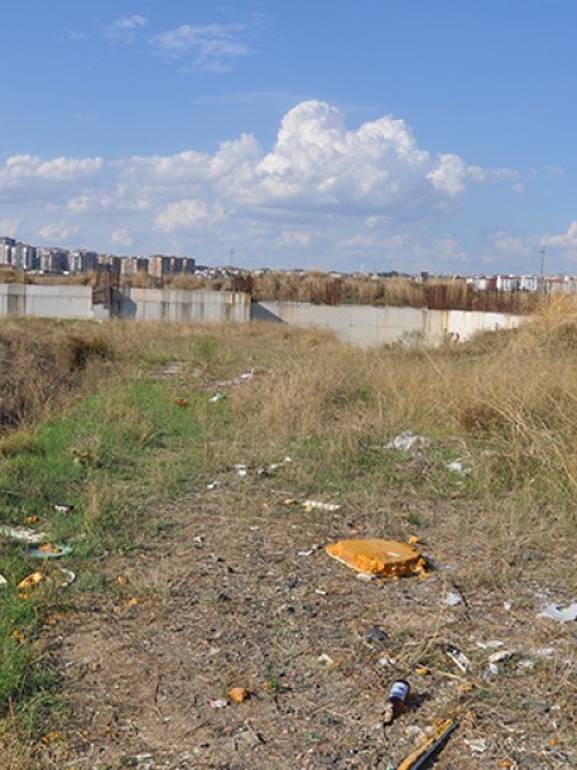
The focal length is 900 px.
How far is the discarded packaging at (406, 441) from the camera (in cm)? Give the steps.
Edge pixels: (386, 443), (427, 443)
Actual size: about 34.2 cm
Apparent size = 427 - 386 = 41 px
Distance from the camera = focal length * actual size / apparent size = 900 * 34.2 / 41 = 750.7 cm
